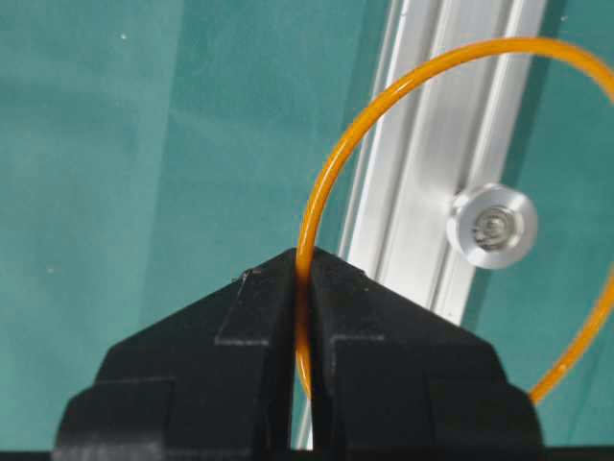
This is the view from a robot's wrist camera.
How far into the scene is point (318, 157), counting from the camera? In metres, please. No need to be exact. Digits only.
0.29

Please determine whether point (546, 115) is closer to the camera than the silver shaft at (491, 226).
nope

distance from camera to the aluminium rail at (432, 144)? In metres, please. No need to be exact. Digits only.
0.27

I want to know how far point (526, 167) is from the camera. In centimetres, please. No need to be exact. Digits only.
31

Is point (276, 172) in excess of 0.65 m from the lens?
nope

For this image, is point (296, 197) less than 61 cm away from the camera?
yep

